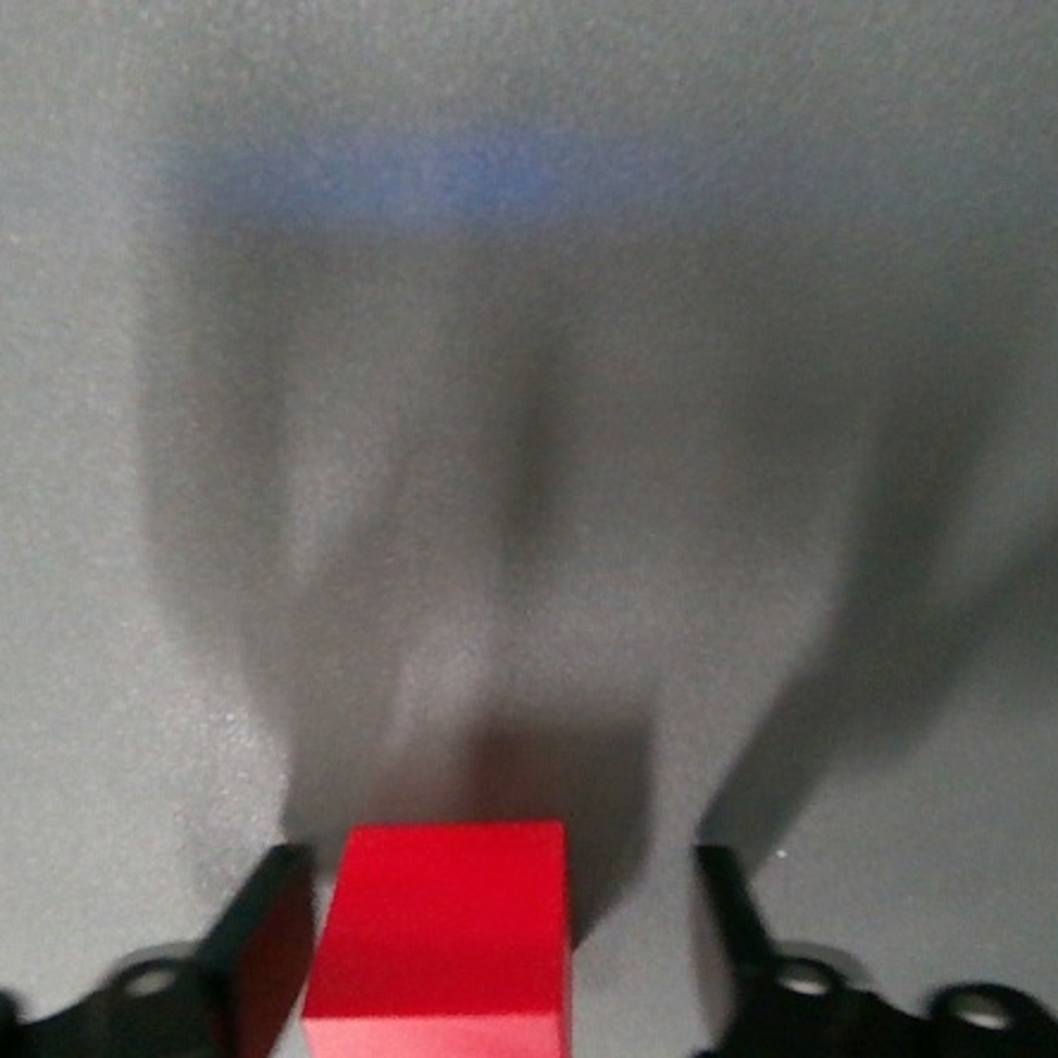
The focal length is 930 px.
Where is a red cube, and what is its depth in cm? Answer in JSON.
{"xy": [444, 971], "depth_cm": 11.7}
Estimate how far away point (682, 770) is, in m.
0.14
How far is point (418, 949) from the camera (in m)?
0.12
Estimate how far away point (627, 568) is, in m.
0.12
